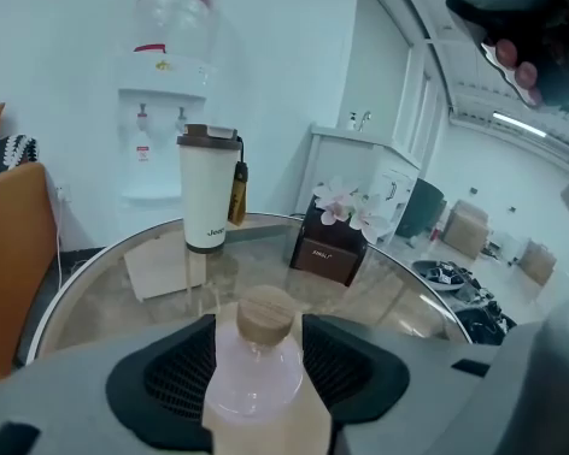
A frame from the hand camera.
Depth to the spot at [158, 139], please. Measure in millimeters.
410
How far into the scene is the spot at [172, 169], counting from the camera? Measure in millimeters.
478
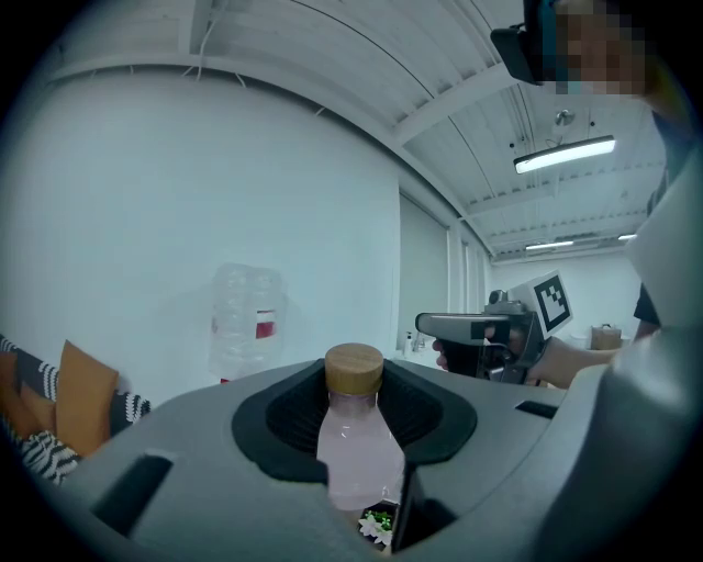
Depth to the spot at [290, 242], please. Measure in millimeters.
899
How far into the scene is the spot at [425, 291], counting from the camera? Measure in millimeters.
1963
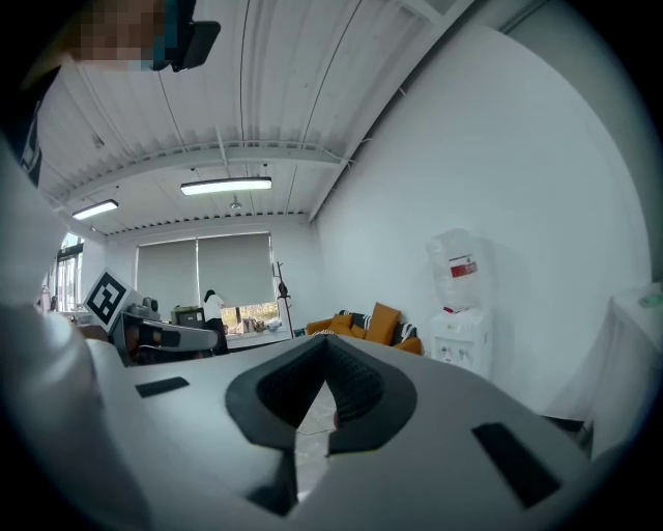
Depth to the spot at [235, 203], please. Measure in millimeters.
2100
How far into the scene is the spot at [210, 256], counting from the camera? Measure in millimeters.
2891
